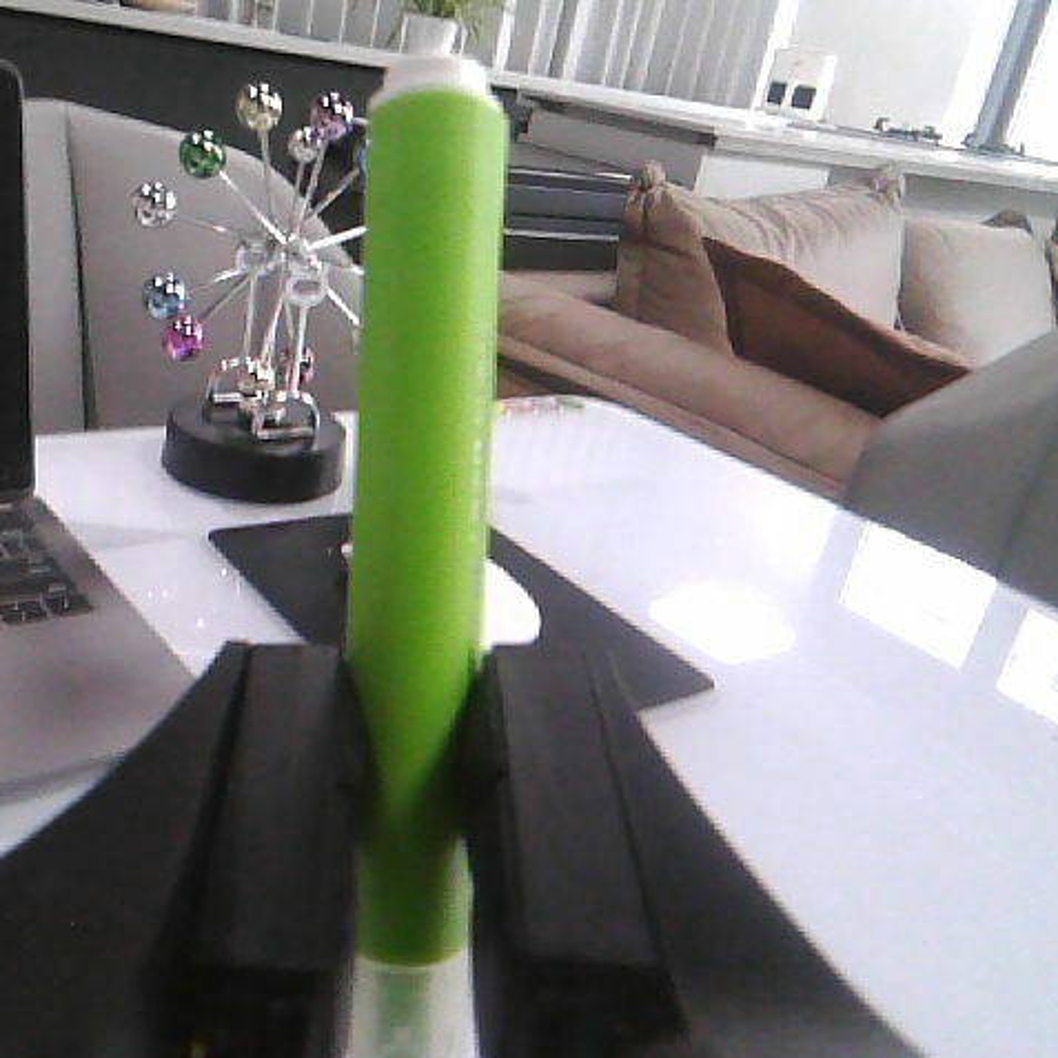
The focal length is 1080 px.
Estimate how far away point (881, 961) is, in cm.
35.6
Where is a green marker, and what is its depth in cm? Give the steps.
Location: (440, 127)
Edge pixels: (398, 964), (441, 55)
Span in the image = √((441 − 398)² + (964 − 55)²) = 910 px
Actual span ≈ 9.1 cm
Distance from the camera = focal length × actual span / span in the image = 1080 × 9.1 / 910 = 10.8 cm
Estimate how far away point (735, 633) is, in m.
0.56
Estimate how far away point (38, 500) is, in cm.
54.1
